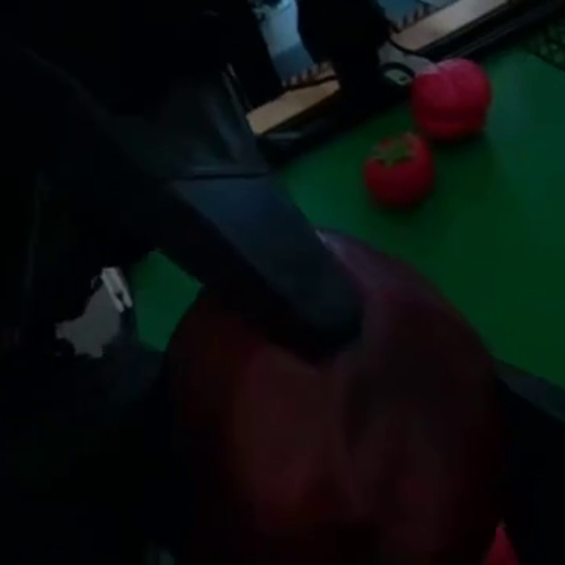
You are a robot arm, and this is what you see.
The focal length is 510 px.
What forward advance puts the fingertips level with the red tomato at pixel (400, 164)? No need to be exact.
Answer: Approximately 0.37 m.
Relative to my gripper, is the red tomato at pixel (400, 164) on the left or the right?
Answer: Right.
